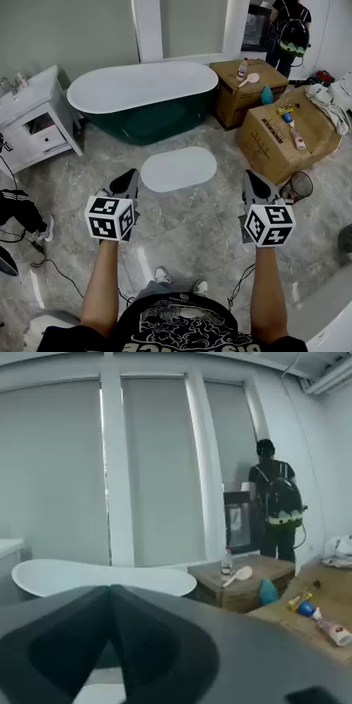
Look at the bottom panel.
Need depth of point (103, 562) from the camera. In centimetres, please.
around 172.4 cm
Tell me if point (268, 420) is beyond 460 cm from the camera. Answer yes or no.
no
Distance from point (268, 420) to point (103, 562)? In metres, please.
around 2.516 m
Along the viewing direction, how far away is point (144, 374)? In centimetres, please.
around 168.0 cm
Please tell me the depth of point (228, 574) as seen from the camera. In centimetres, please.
around 136.5 cm
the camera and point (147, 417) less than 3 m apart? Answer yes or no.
yes
